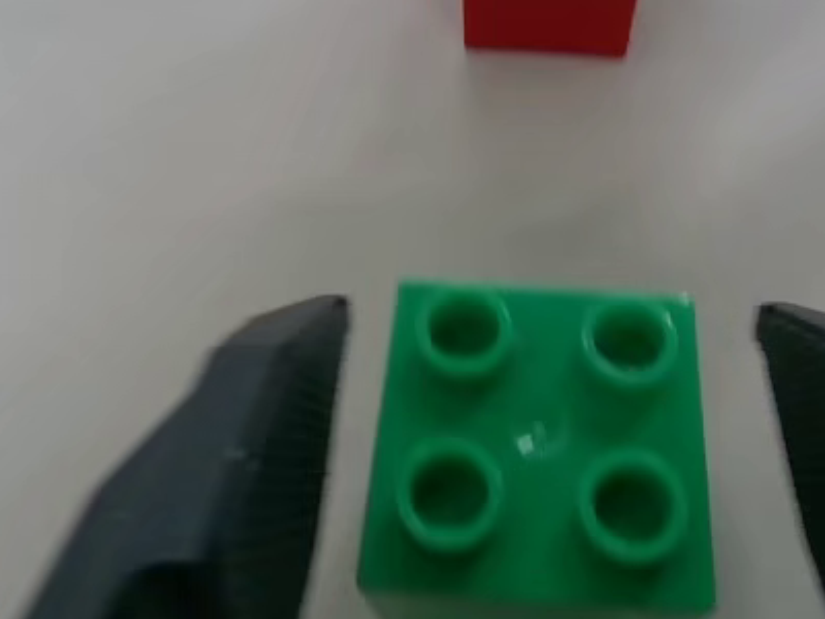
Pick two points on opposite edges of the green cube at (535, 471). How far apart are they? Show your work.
True size ≈ 3.4 cm
Edge pixels: (374, 462), (707, 481)
Size in the image = √((707 − 374)² + (481 − 462)²) = 334 px
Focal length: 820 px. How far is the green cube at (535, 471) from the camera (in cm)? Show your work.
Depth = focal length × true size ÷ size in the image = 820 × 3.4 ÷ 334 = 8.3 cm
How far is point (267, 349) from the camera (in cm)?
7.8
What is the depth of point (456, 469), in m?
0.080
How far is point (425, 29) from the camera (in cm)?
16.8
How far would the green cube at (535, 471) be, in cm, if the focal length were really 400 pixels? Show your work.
Depth = focal length × true size ÷ size in the image = 400 × 3.4 ÷ 334 = 4.1 cm
